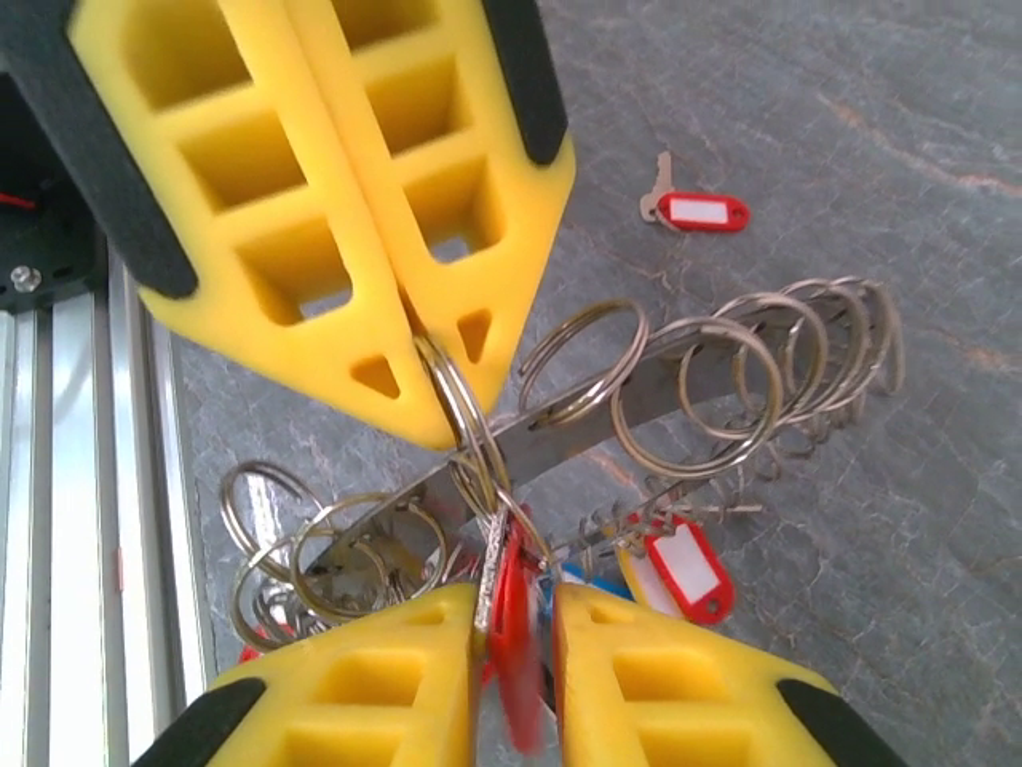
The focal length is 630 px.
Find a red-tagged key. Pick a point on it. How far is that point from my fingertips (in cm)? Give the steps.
Where the fingertips would meet: pixel (519, 613), depth ~ 9.3 cm
Red-tagged key: pixel (693, 211), depth ~ 32.8 cm
Forward = object depth - fingertip depth = 32.8 - 9.3 = 23.5 cm
Right of the fingertips ~ 9.3 cm
Down from the fingertips ~ -12.3 cm
Total distance = sqrt(forward**2 + right**2 + down**2) = sqrt(23.5**2 + 9.3**2 + (-12.3)**2) = 28.1 cm
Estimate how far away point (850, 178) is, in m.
0.339
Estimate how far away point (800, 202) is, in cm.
33.3
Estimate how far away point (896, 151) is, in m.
0.346
